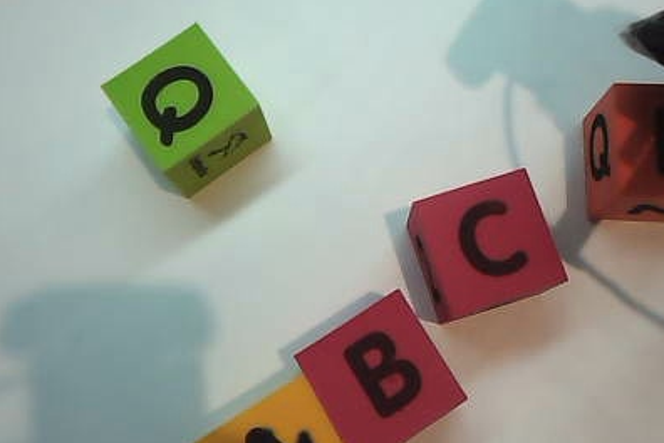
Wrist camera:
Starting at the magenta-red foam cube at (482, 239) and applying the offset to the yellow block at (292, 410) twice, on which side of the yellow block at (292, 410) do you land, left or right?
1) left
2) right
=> 1
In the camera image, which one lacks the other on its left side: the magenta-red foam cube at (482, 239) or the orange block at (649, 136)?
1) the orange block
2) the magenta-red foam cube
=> 2
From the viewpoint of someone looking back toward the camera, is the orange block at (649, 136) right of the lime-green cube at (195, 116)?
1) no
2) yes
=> 1
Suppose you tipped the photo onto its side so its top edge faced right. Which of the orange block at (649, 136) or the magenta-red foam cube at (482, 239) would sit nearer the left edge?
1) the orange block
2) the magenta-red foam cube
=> 2
